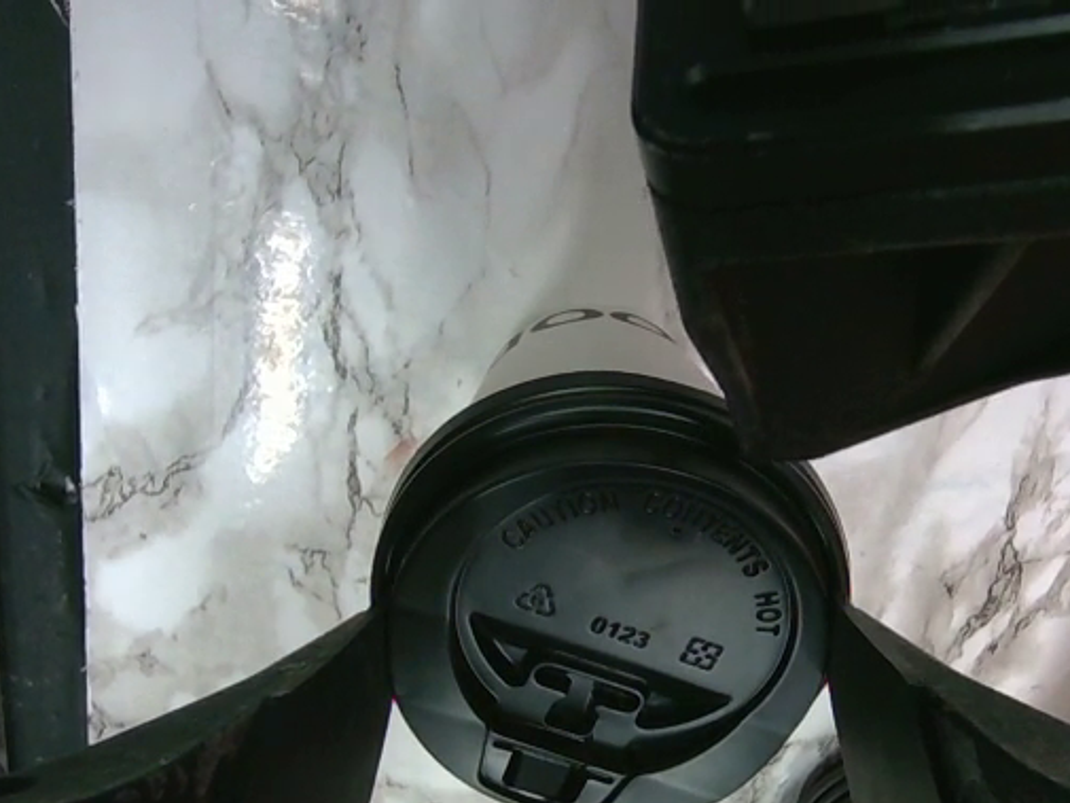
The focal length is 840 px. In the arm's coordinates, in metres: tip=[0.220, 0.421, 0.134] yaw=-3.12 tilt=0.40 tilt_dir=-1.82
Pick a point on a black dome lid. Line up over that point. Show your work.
Black dome lid: pixel (607, 615)
Where the gripper would land: (609, 622)
Error right in the picture ≈ 0.000 m
Error up in the picture ≈ 0.005 m
Picture right, in the arm's axes = (cos(yaw), sin(yaw)) = (cos(-3.12), sin(-3.12)) = (-1.000, -0.022)
Picture up, in the arm's axes = (-sin(yaw), cos(yaw)) = (0.022, -1.000)
Move = error right · picture right + error up · picture up = 0.000 · (-1.000, -0.022) + 0.005 · (0.022, -1.000) = (0.000, -0.005) m
Target = tip + move = (0.220, 0.421) + (0.000, -0.005) = (0.220, 0.416) m
Length of the move = √(0.000² + (-0.005)²) = 0.005 m
Already lined up (within 0.02 m)? 0.005 < 0.02, so yes
